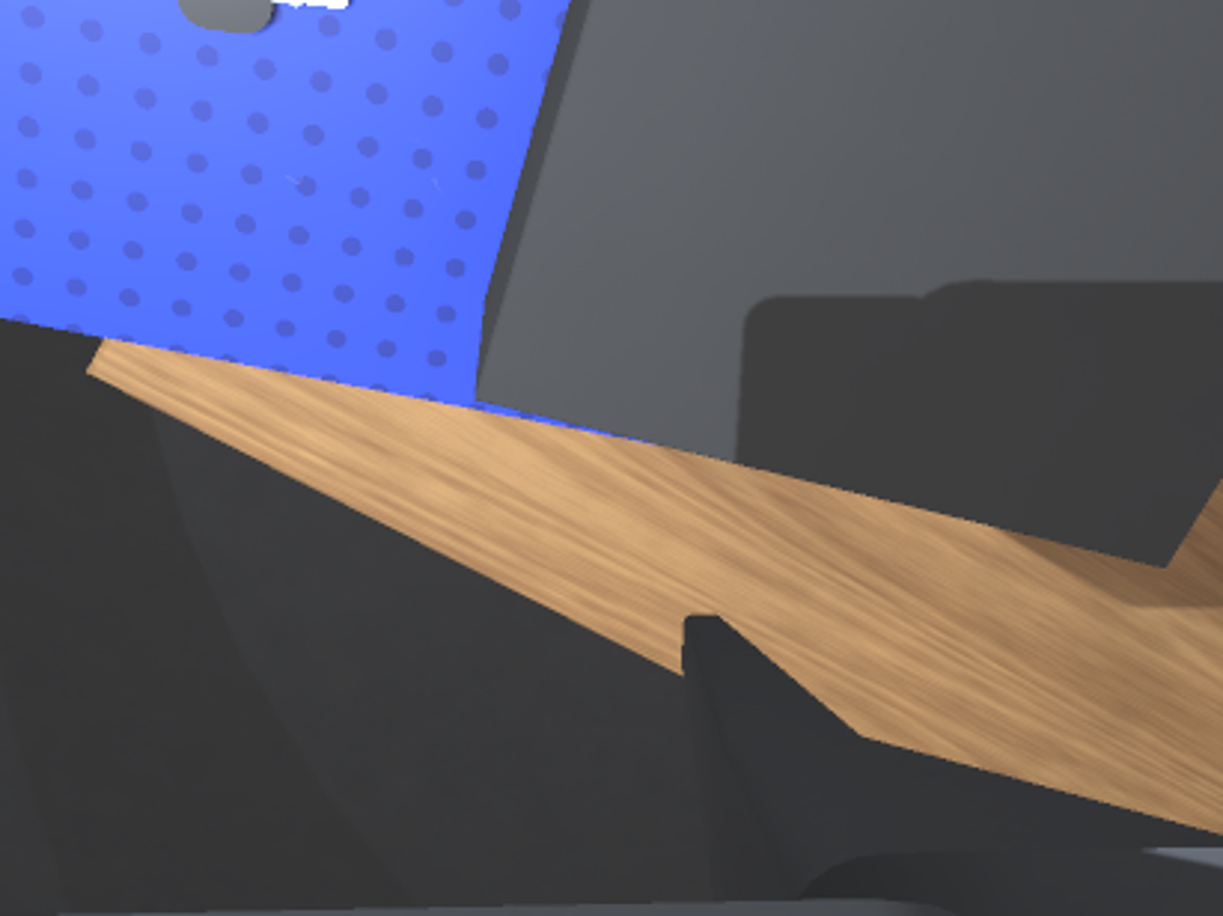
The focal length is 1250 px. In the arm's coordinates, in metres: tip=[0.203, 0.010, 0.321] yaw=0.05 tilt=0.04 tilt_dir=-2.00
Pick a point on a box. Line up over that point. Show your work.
Box: pixel (932, 191)
Spot straight below the gripper: (458, 12)
Error right in the image ≈ 0.118 m
Error up in the image ≈ -0.029 m
Image right, in the arm's axes = (cos(yaw), sin(yaw)) = (cos(0.05), sin(0.05)) = (0.999, 0.050)
Image up, in the arm's axes = (-sin(yaw), cos(yaw)) = (-0.050, 0.999)
Move = error right × image right + error up × image up = 0.118 × (0.999, 0.050) + (-0.029) × (-0.050, 0.999) = (0.119, -0.023) m
New position = tip + move = (0.203, 0.010) + (0.119, -0.023) = (0.322, -0.013) m
Length of the move = √(0.119² + (-0.023)²) = 0.121 m
Already lined up (within 0.02 m)? 0.121 ≥ 0.02, so no
